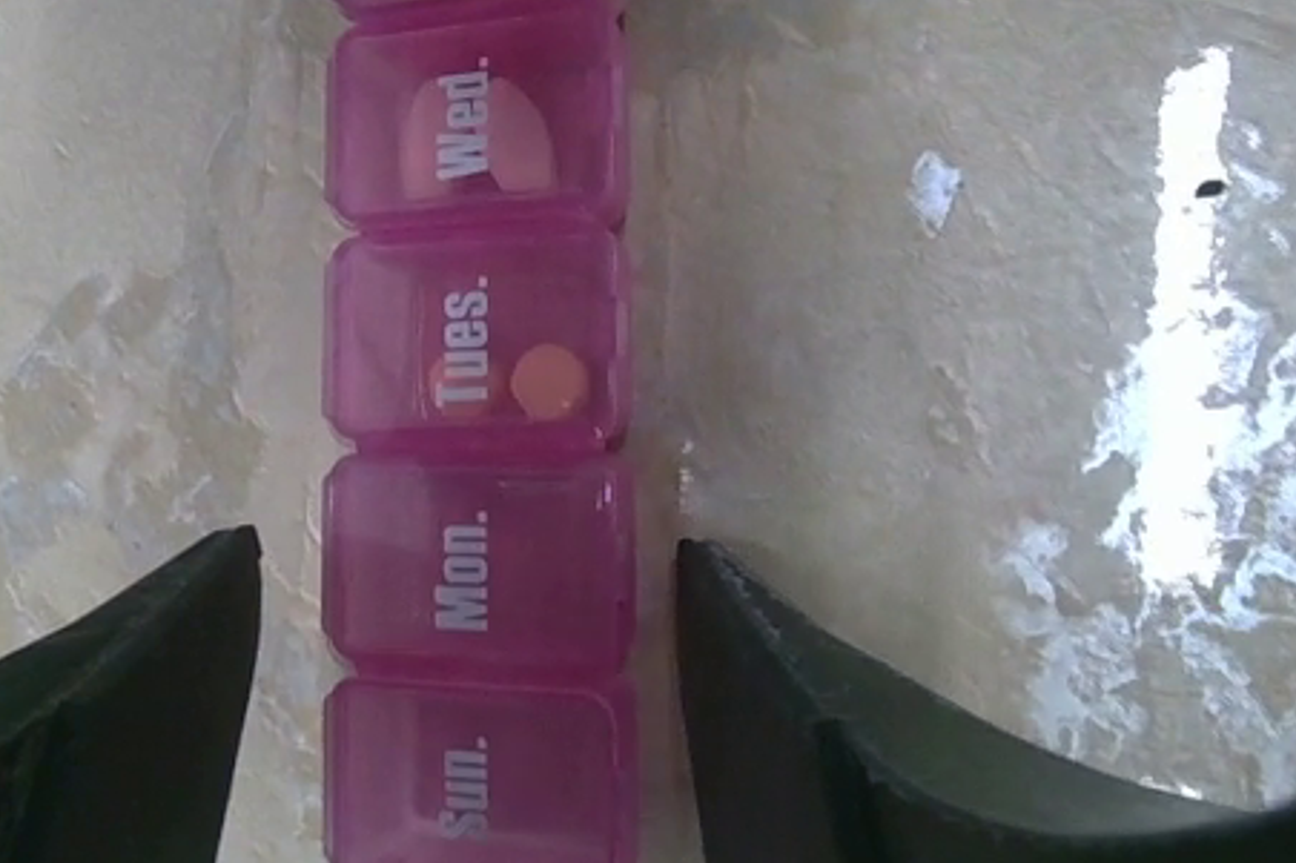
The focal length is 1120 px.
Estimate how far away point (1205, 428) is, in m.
0.136
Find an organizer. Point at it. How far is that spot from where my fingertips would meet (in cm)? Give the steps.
Where the fingertips would meet: at (466, 569), depth: about 14.8 cm
Organizer: at (474, 526), depth: about 14.2 cm
Ahead = object depth - fingertip depth = 14.2 - 14.8 = -0.6 cm
Right of the fingertips: about 0.1 cm
Down from the fingertips: about -0.7 cm
Distance = sqrt(ahead^2 + right^2 + down^2) = sqrt((-0.6)^2 + 0.1^2 + (-0.7)^2) = 0.9 cm
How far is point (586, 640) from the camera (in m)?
0.136
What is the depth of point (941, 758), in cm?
7.9
